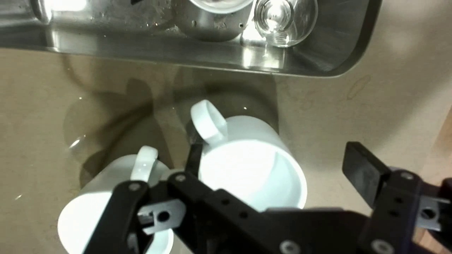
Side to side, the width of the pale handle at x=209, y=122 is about 32 mm.
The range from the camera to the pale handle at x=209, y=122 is 176 mm.
